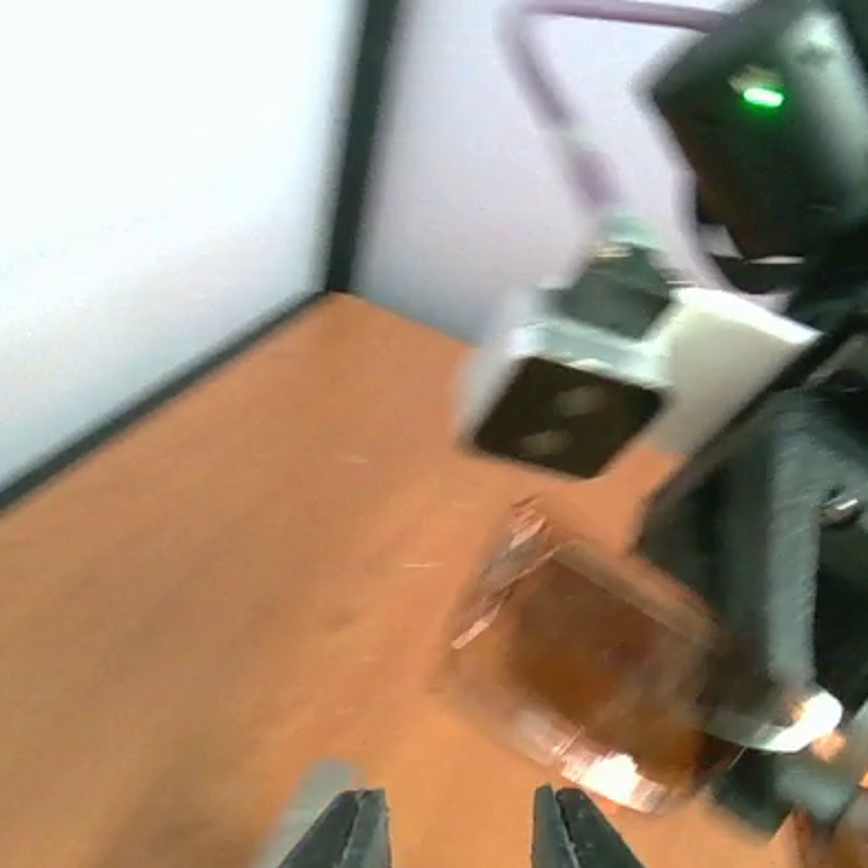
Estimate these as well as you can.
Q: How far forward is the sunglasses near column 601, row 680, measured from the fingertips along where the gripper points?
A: Along where the gripper points, the separation between its tips and the sunglasses near column 601, row 680 is 64 millimetres.
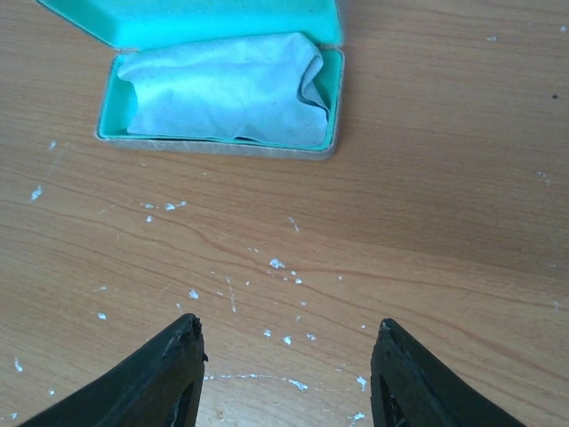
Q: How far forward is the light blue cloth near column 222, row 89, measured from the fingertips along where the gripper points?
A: Along where the gripper points, the separation between its tips and the light blue cloth near column 222, row 89 is 161 millimetres.
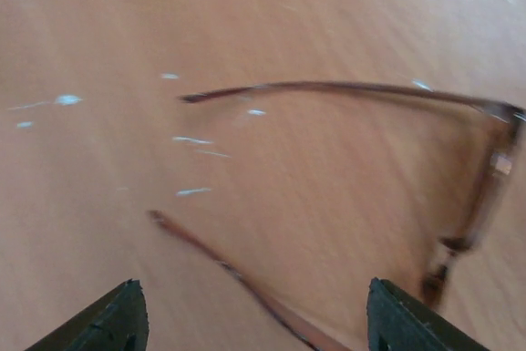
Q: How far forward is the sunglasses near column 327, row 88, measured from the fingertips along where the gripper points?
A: Along where the gripper points, the separation between its tips and the sunglasses near column 327, row 88 is 111 millimetres.
